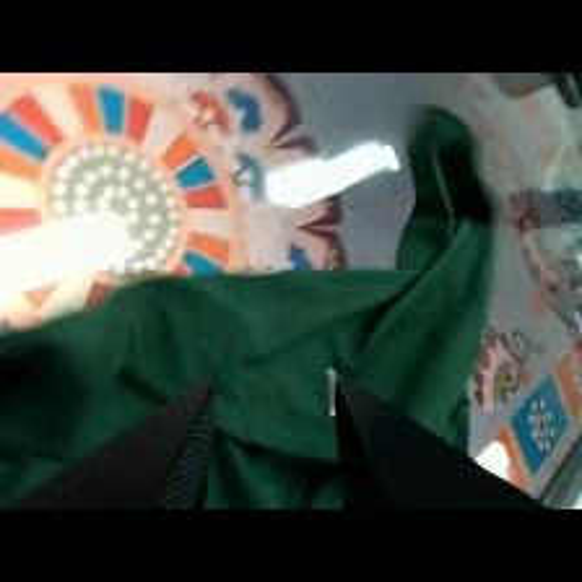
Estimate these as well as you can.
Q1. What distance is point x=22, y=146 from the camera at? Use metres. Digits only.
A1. 0.390

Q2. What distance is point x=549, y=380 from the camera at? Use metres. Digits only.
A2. 0.778

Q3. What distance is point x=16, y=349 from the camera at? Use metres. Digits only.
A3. 0.345

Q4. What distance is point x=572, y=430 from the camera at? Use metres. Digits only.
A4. 0.796

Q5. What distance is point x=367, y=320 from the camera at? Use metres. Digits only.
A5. 0.546

